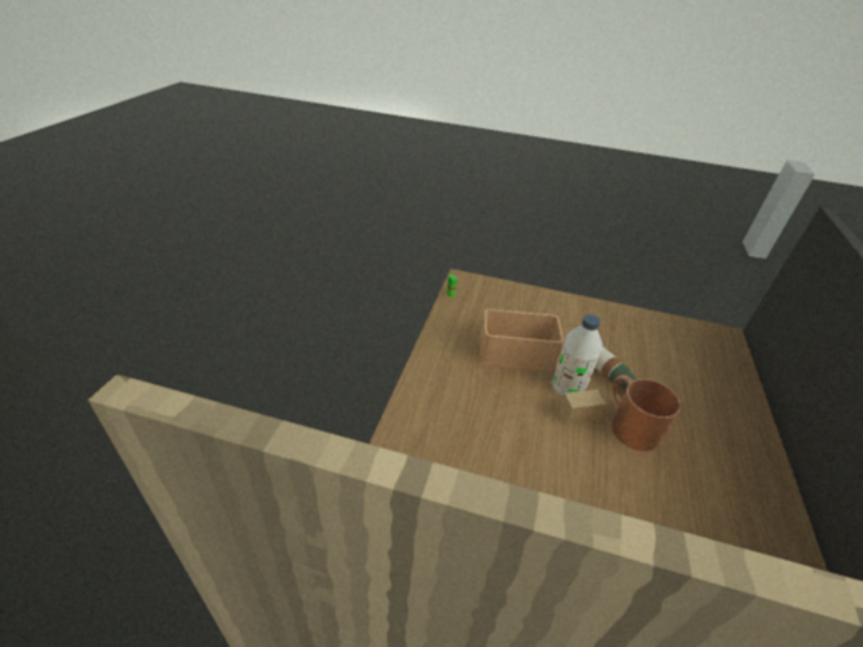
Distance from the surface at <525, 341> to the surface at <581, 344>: 118mm
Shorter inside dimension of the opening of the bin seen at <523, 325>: 80mm
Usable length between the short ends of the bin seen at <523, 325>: 146mm
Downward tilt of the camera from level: 39 degrees
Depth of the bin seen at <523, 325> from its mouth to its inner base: 75mm
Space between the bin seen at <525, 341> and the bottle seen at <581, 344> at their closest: 13mm
